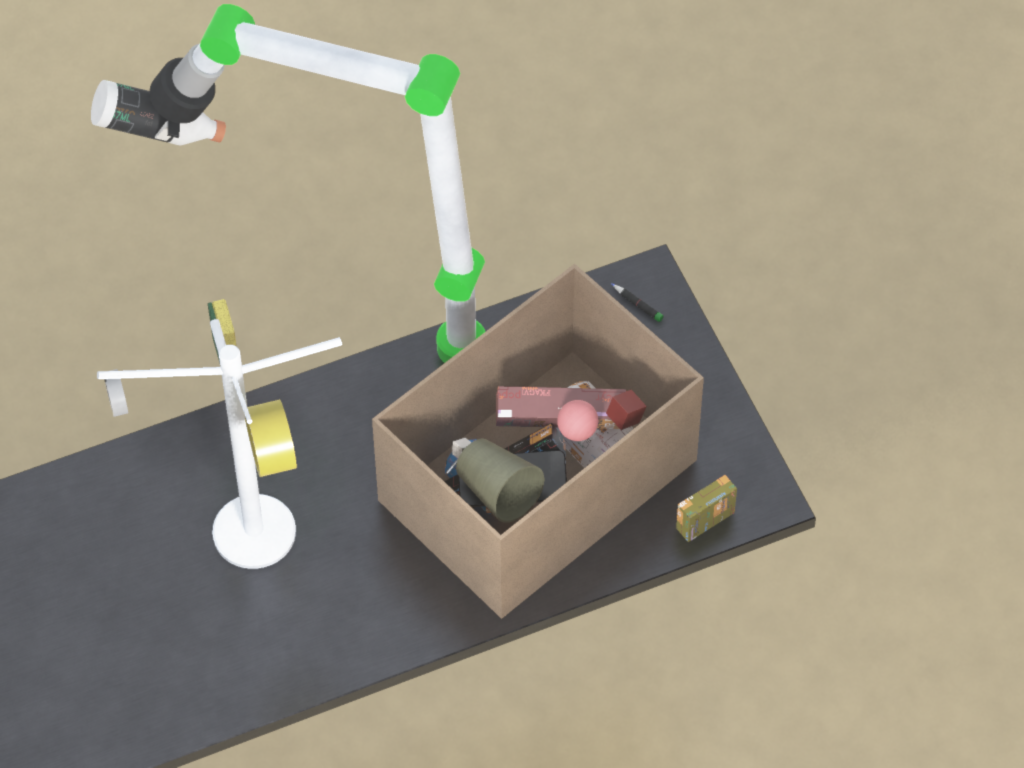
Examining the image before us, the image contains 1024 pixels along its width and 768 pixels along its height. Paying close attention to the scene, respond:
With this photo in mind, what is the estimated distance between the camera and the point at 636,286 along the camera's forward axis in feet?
16.050

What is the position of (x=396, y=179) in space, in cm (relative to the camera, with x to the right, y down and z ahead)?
(-20.7, -36.6, 590.4)

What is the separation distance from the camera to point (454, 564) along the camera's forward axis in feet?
15.122

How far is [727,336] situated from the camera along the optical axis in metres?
5.721

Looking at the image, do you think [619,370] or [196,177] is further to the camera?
[196,177]

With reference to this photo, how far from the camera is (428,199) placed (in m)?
5.880

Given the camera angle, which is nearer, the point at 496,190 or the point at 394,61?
the point at 394,61

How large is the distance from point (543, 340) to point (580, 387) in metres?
0.100

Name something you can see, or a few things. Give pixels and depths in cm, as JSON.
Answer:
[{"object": "box", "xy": [706, 508], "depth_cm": 461.0}]

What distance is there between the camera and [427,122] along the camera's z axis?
4.353 meters

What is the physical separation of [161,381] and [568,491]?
4.582 ft

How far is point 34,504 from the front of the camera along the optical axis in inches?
184.85

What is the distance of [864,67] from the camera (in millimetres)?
6035

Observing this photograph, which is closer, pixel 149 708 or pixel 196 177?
pixel 149 708

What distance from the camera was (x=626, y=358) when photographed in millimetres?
4692

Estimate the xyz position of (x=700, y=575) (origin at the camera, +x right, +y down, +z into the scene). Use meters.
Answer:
(0.313, 0.318, 5.467)

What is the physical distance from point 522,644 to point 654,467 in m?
0.847

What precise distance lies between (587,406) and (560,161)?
144.4cm
